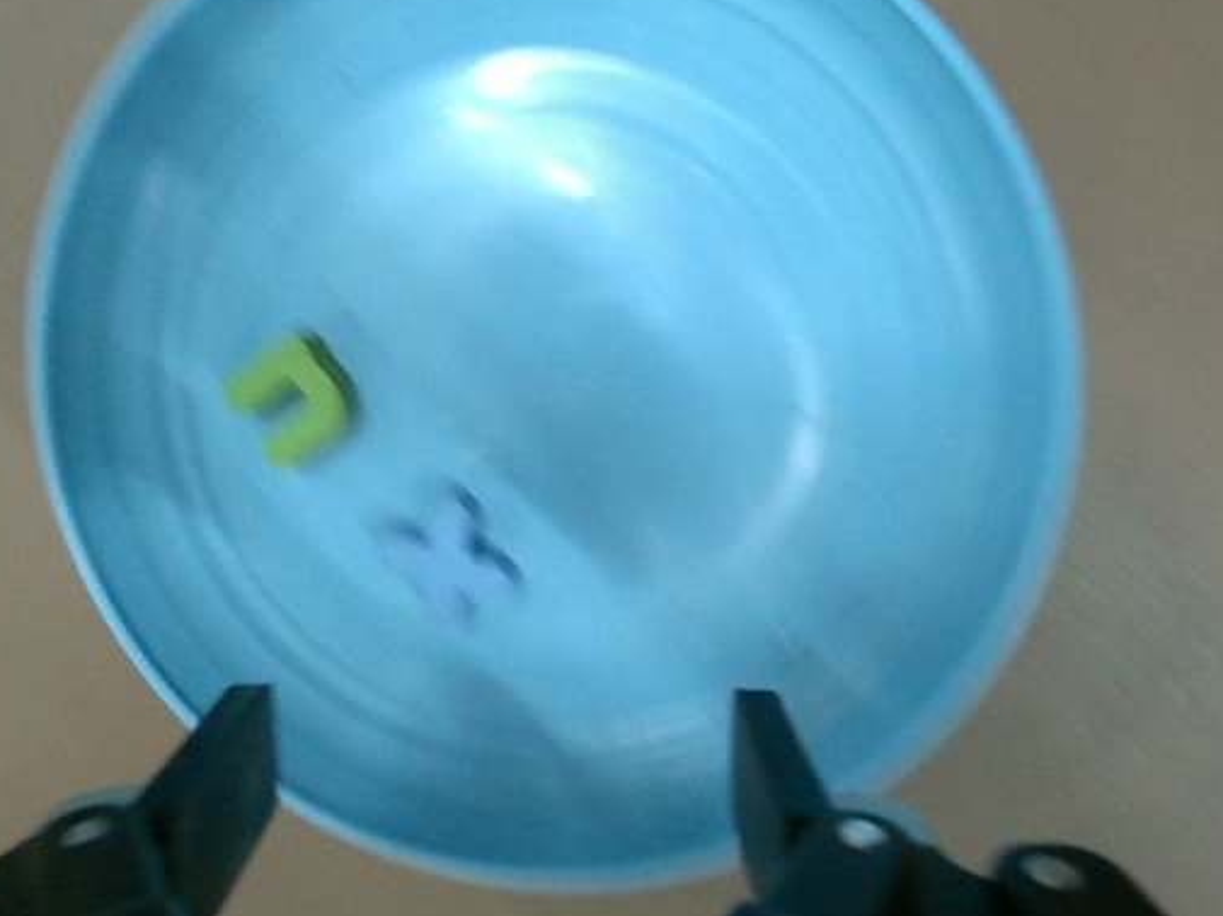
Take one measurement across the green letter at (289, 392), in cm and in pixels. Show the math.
Physical size ~ 2.3 cm
Edge pixels: (264, 355), (327, 446)
Size in the image = sqrt((327 - 264)**2 + (446 - 355)**2) = 111 px
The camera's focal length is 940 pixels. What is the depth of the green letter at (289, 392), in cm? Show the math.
Depth = focal length * physical size / size in the image = 940 * 2.3 / 111 = 19.5 cm
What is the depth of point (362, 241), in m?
0.194
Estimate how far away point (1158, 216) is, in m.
0.179
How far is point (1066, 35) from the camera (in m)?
0.175
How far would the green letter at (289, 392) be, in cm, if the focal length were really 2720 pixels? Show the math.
Depth = focal length * physical size / size in the image = 2720 * 2.3 / 111 = 56.4 cm
